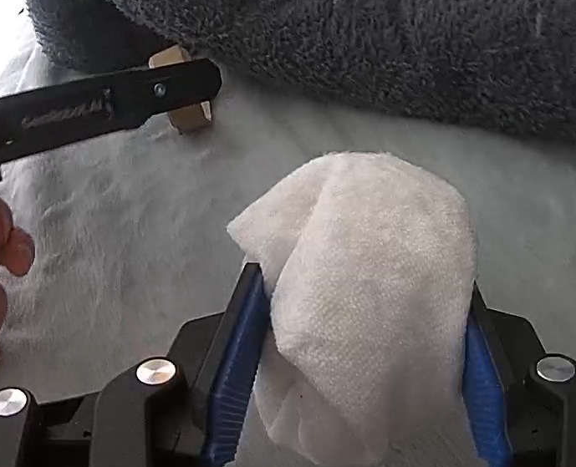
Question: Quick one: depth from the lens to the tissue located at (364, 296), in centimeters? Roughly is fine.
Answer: 10 centimeters from the camera.

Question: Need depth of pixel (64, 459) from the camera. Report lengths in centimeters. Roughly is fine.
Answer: Estimated at 7 centimeters.

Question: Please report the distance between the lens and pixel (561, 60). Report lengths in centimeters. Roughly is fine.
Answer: About 17 centimeters from the camera.

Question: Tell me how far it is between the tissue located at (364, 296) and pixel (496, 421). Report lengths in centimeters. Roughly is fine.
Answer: Around 4 centimeters.

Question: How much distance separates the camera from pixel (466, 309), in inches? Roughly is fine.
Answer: Its depth is about 4 inches.

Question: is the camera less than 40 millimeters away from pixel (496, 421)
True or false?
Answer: false

